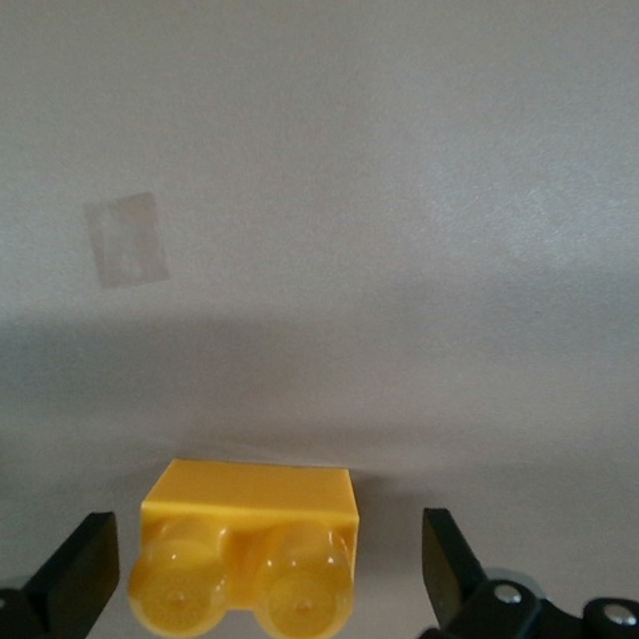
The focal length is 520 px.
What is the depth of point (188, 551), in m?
0.13
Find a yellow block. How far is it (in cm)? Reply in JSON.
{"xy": [257, 538], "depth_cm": 14.6}
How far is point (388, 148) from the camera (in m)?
0.17
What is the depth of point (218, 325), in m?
0.18
